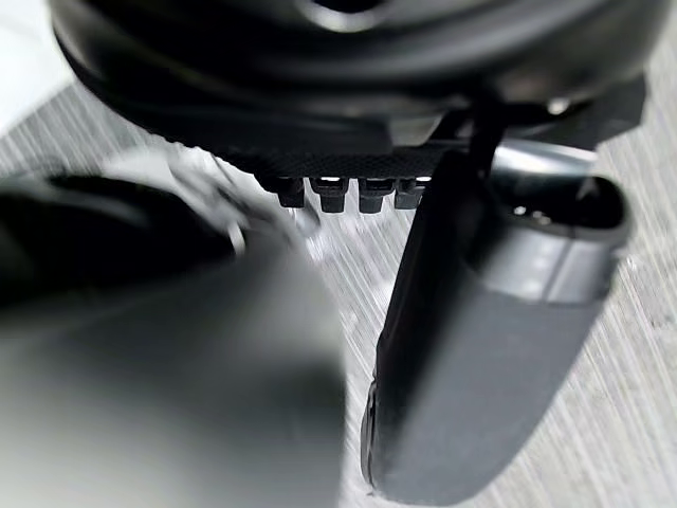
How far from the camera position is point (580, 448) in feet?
2.122

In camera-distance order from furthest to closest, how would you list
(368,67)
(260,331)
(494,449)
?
(260,331)
(494,449)
(368,67)

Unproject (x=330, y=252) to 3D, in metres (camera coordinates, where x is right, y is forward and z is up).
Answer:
(-0.040, 0.589, 0.033)

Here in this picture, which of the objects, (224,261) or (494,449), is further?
(224,261)

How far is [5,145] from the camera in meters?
0.563

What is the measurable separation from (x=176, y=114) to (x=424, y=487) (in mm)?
95

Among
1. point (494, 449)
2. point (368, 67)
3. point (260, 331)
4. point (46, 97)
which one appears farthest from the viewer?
point (46, 97)

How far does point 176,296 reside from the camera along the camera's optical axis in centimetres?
9.7

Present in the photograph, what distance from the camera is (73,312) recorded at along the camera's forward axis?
0.253 feet

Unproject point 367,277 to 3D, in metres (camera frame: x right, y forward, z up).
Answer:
(0.029, 0.595, -0.015)

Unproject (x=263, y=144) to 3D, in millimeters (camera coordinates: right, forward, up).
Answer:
(-14, 52, 21)

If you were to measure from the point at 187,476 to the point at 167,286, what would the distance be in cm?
5.5

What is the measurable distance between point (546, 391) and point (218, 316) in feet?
0.324

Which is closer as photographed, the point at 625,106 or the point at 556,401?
the point at 625,106

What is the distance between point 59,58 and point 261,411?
2.253 ft

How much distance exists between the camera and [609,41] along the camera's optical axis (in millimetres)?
37

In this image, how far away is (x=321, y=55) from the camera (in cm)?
3.7

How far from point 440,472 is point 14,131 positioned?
847 millimetres

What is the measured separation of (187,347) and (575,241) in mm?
92

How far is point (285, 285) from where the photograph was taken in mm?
139

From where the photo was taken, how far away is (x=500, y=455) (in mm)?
66

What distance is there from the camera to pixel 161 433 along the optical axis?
0.224ft

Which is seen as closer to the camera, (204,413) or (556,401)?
(204,413)
